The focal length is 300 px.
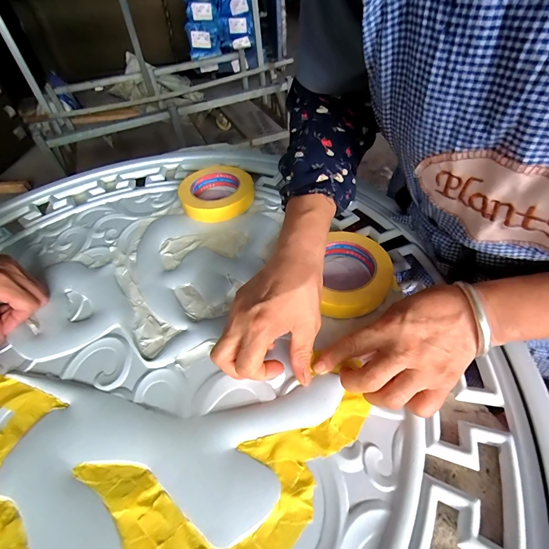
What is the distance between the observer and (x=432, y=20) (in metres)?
0.18

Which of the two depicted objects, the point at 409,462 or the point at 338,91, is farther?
the point at 338,91

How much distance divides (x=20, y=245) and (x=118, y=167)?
227 mm

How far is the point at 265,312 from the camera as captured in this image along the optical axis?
26.3 cm

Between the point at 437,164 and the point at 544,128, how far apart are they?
2.71 inches

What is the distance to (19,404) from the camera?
11.80 inches

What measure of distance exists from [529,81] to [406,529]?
29.2 cm

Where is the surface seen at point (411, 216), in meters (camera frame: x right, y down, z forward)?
(0.173, -0.073, 0.382)

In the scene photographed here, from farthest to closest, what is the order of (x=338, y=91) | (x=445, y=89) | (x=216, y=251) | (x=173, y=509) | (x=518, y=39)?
(x=216, y=251) > (x=338, y=91) > (x=173, y=509) > (x=445, y=89) > (x=518, y=39)

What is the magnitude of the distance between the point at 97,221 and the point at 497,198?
20.86 inches

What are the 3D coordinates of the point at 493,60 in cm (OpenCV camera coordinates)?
(12.1, -11.9, 16.9)

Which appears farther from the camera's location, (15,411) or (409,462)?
(15,411)

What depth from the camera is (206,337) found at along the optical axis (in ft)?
1.09

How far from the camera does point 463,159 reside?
209 mm

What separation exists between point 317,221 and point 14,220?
1.768ft

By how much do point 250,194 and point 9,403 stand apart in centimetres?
38.0

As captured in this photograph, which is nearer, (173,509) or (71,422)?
(173,509)

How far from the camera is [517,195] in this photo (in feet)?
0.66

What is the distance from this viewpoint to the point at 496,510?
23.1 cm

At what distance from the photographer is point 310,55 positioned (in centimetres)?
30.6

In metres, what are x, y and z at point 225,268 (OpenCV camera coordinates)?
(-0.065, -0.009, 0.400)

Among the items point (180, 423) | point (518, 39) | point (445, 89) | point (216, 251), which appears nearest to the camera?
point (518, 39)

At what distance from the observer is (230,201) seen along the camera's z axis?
0.46m
